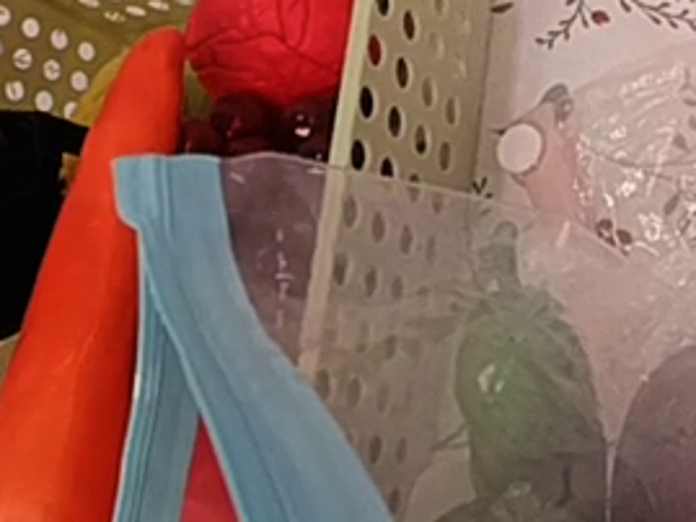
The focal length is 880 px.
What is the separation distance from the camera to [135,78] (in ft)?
0.775

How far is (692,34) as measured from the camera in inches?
9.97

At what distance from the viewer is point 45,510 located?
0.218 m

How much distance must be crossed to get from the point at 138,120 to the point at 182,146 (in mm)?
15

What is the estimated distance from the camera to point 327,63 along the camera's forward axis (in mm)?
271

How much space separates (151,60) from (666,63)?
15.2 cm

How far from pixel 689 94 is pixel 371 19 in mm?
102

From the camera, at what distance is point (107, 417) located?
0.741ft

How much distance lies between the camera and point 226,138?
0.273m

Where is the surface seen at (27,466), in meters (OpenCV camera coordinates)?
(-0.086, 0.054, 0.220)

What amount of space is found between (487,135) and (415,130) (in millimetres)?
48

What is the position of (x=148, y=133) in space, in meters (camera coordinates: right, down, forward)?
(-0.053, -0.035, 0.233)

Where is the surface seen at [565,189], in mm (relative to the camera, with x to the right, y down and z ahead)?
(66, -22, 265)

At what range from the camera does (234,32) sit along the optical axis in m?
0.274

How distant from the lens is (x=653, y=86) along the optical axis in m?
0.257

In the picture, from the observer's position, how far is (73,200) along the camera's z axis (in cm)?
23.6

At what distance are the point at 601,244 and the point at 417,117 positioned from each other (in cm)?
6.5

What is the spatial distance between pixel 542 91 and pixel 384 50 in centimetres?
7.3
